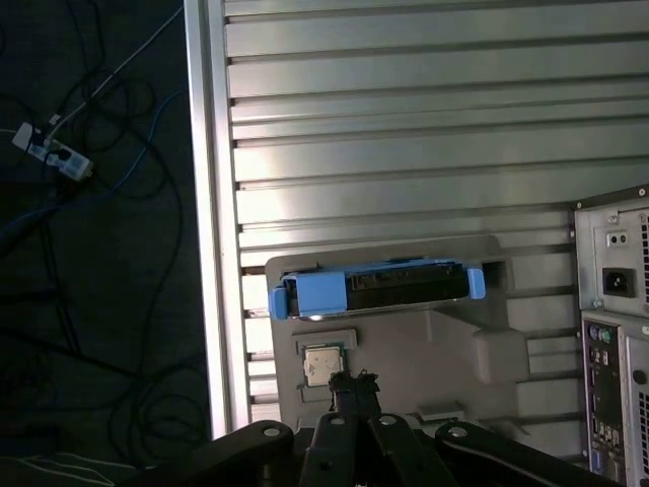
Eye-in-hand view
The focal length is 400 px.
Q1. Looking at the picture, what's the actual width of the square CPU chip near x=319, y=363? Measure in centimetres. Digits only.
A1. 3.4

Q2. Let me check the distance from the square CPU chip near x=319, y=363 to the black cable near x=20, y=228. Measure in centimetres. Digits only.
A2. 102.0

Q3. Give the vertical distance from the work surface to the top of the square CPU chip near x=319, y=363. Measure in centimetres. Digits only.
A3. 2.1

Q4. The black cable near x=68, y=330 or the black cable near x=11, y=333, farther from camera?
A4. black cable near x=68, y=330

